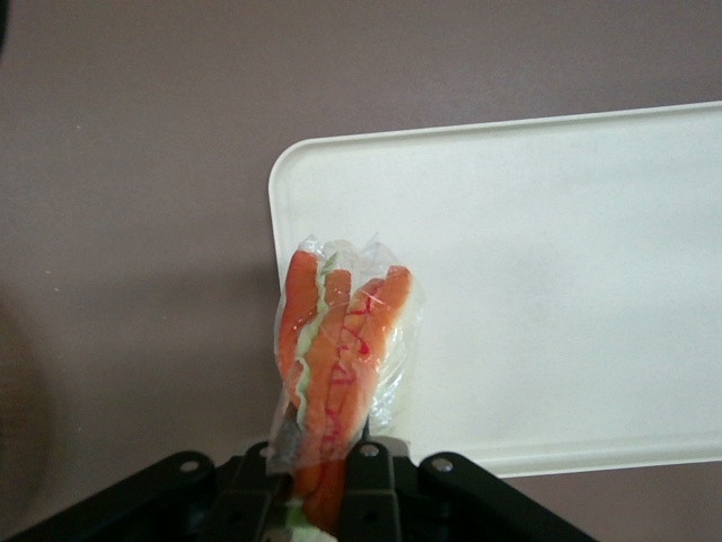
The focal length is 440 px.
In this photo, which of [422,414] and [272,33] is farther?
[422,414]

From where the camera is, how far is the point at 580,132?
0.307m

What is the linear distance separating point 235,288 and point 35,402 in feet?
0.620

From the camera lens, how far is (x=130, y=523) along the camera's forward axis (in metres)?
0.091

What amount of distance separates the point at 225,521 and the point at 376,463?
0.132 feet

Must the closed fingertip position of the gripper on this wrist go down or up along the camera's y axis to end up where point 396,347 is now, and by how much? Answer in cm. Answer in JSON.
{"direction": "up", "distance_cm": 2.9}

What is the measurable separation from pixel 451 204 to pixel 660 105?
0.160 m

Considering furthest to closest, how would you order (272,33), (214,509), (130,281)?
(130,281), (272,33), (214,509)

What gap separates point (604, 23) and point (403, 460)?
322mm

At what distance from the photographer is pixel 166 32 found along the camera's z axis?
0.300 metres

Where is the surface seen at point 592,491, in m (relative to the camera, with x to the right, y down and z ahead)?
(0.186, 0.175, 0.353)

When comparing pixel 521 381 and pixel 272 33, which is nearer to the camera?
pixel 272 33

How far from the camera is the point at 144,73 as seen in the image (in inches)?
12.00

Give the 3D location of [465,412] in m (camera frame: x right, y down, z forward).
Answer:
(0.079, 0.106, 0.341)

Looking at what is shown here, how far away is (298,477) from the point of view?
0.360ft

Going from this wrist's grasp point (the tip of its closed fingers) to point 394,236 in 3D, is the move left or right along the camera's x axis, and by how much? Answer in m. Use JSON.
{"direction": "right", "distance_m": 0.034}

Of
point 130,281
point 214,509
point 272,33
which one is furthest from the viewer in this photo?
point 130,281

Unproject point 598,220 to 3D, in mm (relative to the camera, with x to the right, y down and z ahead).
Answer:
(171, -41, 317)

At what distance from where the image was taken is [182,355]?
33.9 centimetres

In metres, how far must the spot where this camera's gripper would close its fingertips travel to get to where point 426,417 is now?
0.196

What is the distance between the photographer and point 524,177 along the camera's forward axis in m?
0.312

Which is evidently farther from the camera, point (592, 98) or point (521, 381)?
point (521, 381)

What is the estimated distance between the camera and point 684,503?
13.93 inches

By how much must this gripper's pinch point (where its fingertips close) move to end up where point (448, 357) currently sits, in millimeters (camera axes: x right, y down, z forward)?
(77, 9, 170)

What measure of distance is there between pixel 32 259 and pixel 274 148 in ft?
0.665

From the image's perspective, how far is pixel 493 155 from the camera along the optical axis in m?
0.310

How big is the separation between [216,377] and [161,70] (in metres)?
0.228
